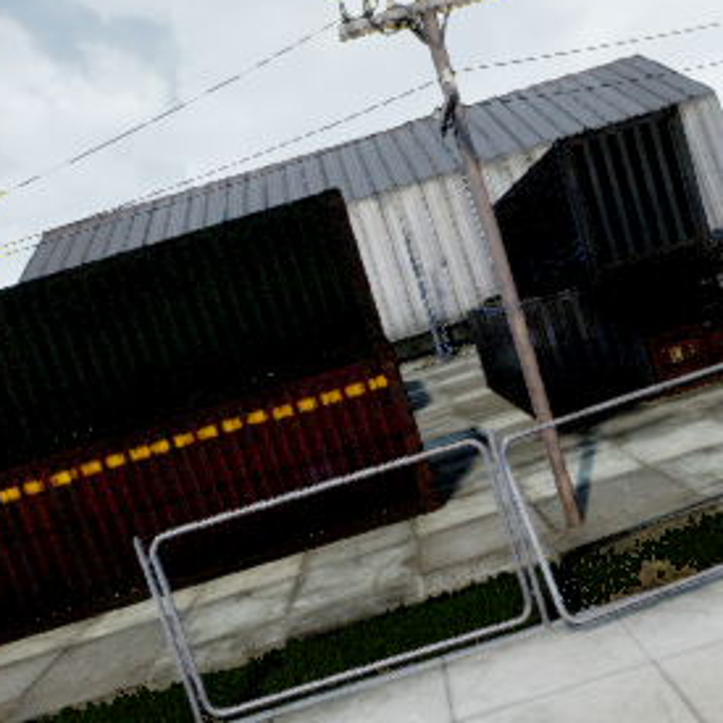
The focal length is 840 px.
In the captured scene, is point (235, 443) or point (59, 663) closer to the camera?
point (59, 663)

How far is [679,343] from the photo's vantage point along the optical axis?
18.8 meters

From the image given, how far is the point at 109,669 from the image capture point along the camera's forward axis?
1209 cm

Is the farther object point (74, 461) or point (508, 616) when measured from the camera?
point (74, 461)

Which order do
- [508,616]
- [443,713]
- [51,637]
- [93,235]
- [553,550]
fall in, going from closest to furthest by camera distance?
1. [443,713]
2. [508,616]
3. [553,550]
4. [51,637]
5. [93,235]

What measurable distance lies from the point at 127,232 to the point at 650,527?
55.9m

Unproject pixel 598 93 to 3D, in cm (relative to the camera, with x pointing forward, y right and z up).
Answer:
(6005, 1707, 1896)

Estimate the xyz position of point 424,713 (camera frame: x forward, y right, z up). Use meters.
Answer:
(7.65, 0.60, -3.30)

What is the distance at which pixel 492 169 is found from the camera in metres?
54.7

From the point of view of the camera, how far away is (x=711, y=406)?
16474 mm

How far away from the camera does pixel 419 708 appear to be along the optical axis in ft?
25.5

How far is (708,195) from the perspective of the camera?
53.0 metres

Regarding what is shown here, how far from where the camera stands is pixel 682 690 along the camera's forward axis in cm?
658

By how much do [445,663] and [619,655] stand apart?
190 centimetres

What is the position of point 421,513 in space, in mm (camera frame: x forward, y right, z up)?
(15179, 1143, -2826)

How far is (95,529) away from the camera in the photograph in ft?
50.5

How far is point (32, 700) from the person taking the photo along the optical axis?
1179 cm

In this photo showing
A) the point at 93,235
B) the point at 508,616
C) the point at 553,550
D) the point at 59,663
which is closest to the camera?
the point at 508,616

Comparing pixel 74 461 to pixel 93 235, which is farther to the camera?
pixel 93 235

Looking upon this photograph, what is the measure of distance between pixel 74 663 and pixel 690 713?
32.0ft

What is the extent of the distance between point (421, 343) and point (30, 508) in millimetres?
39355

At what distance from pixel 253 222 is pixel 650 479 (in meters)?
7.96

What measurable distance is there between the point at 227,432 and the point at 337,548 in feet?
9.36
